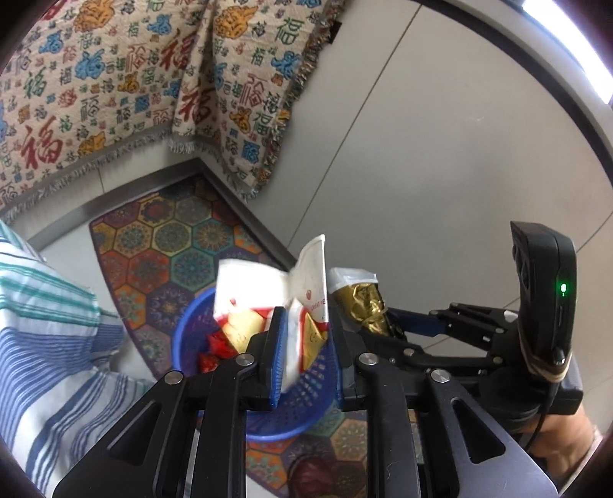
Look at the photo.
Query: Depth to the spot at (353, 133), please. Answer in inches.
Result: 13.1 in.
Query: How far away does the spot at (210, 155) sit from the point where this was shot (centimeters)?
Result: 59.9 cm.
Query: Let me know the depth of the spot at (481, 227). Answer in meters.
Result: 0.268 m.
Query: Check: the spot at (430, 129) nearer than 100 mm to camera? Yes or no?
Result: No.
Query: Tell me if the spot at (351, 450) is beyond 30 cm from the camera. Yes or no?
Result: Yes.
